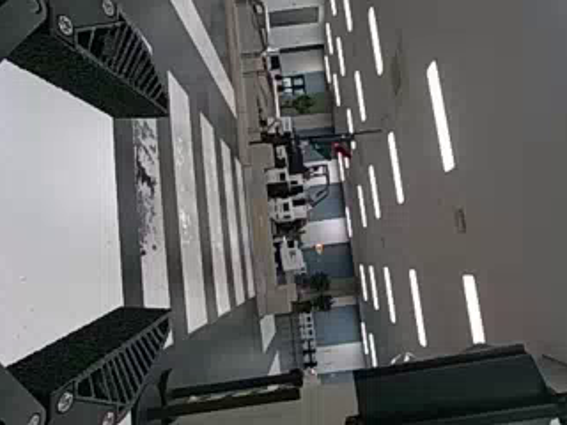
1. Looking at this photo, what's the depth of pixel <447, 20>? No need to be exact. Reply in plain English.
Somewhere near 3.8m.
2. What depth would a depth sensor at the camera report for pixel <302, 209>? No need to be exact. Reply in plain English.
I'd say 10.2m.
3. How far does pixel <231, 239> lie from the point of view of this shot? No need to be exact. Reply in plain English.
Estimated at 5.1m.
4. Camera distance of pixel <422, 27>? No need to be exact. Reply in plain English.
Around 4.6m.
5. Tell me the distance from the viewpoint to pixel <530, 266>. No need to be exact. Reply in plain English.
It's roughly 2.8m from the lens.
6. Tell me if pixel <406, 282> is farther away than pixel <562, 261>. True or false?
true
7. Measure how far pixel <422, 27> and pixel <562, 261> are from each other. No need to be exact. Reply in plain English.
~3.4m
